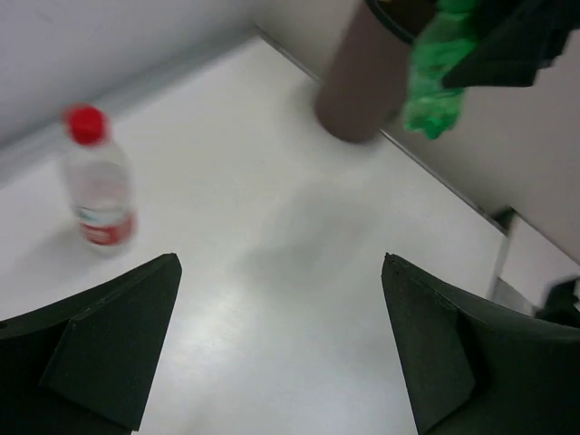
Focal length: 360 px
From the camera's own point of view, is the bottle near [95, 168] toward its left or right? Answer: left
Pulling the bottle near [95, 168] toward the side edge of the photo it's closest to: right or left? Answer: left
